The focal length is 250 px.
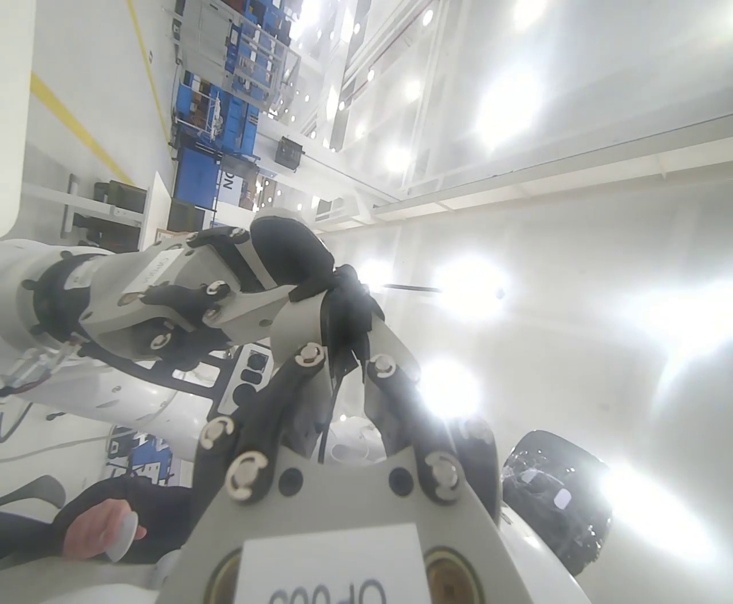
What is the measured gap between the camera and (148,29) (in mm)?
2672

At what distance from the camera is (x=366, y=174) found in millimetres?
5895

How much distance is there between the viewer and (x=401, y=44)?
4.96m

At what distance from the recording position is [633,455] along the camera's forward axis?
2334mm

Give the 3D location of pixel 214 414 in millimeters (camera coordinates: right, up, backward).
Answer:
(-102, -85, -188)

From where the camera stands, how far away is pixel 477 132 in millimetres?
3784

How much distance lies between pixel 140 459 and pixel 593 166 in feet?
23.77

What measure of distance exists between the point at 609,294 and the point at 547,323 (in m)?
0.62

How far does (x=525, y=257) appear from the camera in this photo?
3.29 m

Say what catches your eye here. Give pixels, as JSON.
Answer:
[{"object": "zip tie", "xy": [409, 286]}]

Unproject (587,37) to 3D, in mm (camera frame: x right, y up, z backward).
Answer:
(2558, 2865, -2776)

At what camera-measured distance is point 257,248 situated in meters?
0.13

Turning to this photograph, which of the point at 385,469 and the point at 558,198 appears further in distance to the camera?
the point at 558,198

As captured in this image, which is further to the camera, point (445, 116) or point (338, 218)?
point (338, 218)

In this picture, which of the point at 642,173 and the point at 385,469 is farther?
the point at 642,173

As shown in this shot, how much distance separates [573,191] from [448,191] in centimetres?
159.9

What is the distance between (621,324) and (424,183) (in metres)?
3.50

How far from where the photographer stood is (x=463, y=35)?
4.05 m
